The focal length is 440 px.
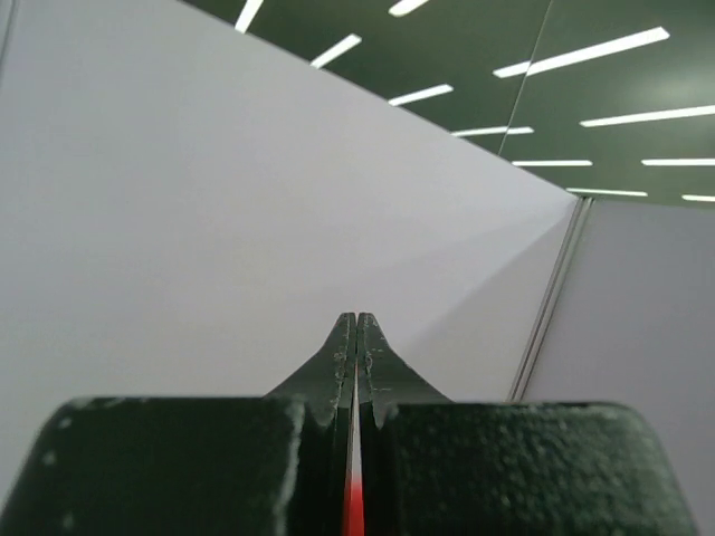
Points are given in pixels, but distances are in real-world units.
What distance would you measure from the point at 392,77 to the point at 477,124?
70.7 centimetres

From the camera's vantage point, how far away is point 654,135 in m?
2.883

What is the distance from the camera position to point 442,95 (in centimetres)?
302.6

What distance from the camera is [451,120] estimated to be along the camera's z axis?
10.507ft

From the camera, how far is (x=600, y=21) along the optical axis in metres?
2.269

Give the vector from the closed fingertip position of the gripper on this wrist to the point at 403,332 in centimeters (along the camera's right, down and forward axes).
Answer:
(9.6, 11.7, 81.9)

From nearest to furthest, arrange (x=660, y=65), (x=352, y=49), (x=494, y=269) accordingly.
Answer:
(x=494, y=269)
(x=660, y=65)
(x=352, y=49)

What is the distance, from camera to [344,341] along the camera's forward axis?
11.4 centimetres

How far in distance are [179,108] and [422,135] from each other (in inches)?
18.07

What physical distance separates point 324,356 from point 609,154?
3.702 m

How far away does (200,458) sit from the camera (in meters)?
0.032

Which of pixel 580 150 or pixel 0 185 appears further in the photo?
pixel 580 150

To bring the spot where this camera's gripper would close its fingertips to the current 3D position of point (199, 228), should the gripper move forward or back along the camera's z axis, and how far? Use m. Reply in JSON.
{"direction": "forward", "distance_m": 0.593}

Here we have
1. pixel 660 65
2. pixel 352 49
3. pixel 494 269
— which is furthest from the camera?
pixel 352 49

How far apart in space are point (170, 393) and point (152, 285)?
0.664ft

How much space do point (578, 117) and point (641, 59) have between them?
0.577 metres

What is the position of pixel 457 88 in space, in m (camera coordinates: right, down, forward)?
(0.649, -1.235, 2.933)

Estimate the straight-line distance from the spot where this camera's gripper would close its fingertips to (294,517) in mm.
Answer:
111

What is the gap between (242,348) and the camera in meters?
0.818

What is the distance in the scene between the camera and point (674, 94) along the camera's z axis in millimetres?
2536

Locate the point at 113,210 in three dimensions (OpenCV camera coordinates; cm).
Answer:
(-39.0, -9.6, 68.2)

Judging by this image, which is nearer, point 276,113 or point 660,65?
point 276,113

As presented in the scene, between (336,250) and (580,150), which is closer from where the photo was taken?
(336,250)

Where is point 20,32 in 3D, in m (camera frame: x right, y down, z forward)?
(-0.469, -0.328, 0.597)

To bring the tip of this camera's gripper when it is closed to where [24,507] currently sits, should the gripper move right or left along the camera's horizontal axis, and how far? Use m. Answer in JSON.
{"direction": "left", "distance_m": 0.022}

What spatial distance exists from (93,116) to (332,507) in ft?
2.473

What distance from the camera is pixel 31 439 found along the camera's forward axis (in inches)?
27.56
